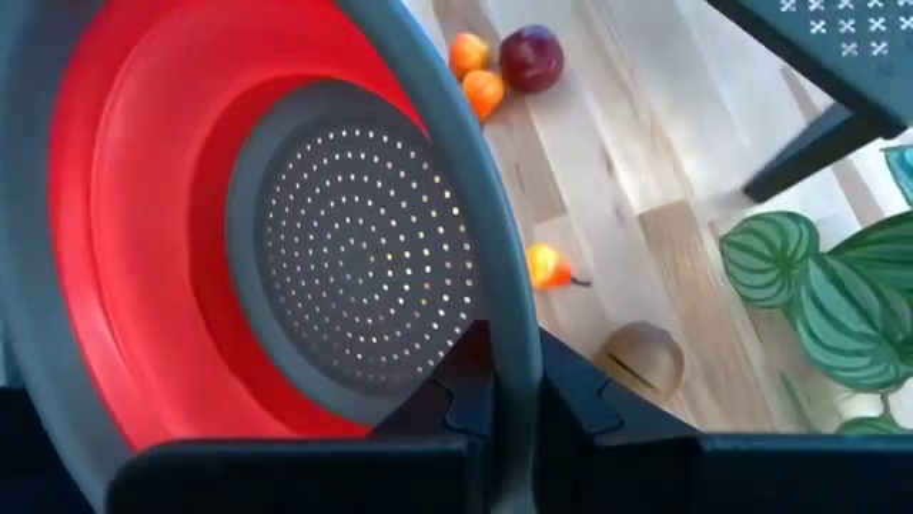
<question>Looking at the picture, what's the actual width of the round dark red fruit @ (x=531, y=47)? Use cm. Leave out the unit.</question>
<answer>4.4</answer>
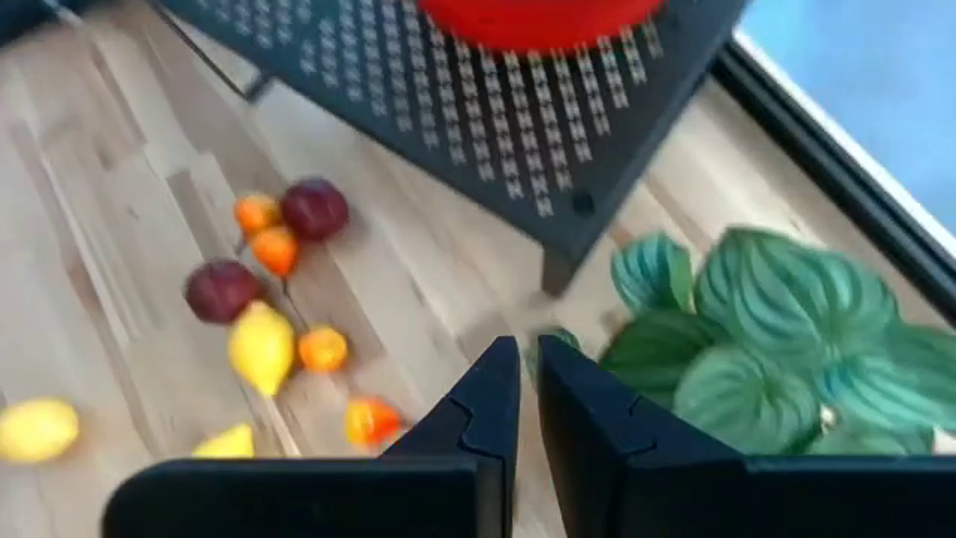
<question>Looking at the picture, what's the actual width of the dark red fruit @ (x=314, y=203)? Use cm. Leave out the unit.</question>
<answer>4.4</answer>
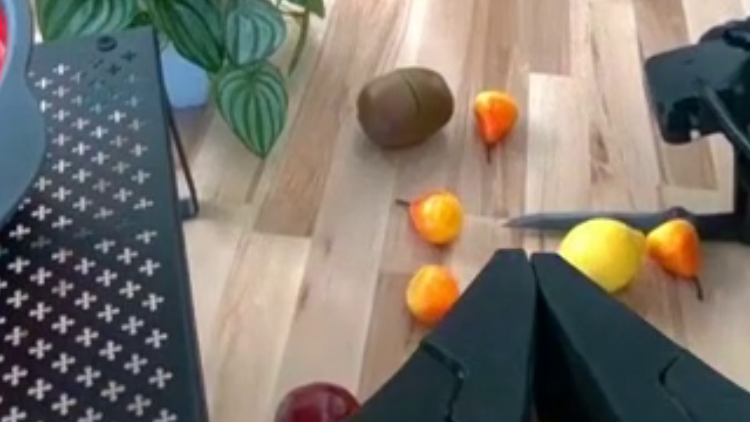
<question>Looking at the picture, what's the actual width of the brownish-green oval fruit @ (x=406, y=94)? Use cm. Leave out the unit.</question>
<answer>6.4</answer>
